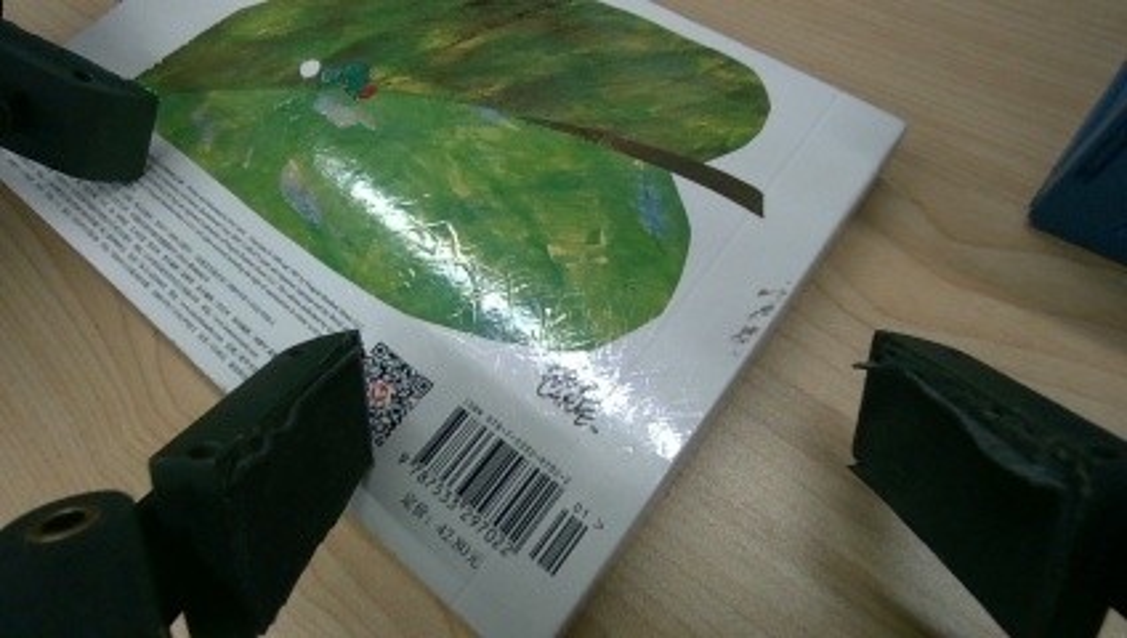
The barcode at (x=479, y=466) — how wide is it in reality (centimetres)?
About 1.1 centimetres across.
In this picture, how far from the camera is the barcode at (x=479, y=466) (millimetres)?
Around 88 millimetres.
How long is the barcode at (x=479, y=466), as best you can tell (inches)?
Around 0.8 inches long.
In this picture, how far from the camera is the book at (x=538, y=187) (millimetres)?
The depth is 106 millimetres.
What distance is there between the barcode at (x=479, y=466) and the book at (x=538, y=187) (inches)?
I get 2.0 inches.
